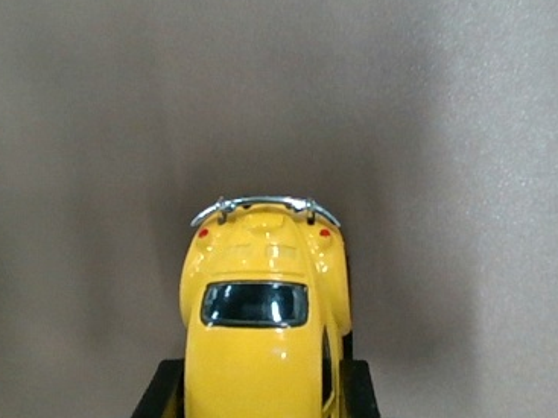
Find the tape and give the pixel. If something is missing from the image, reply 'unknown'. unknown
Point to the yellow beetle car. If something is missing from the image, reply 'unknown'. <262, 382>
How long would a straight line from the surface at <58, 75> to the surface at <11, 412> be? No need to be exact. Approx. 108 mm.
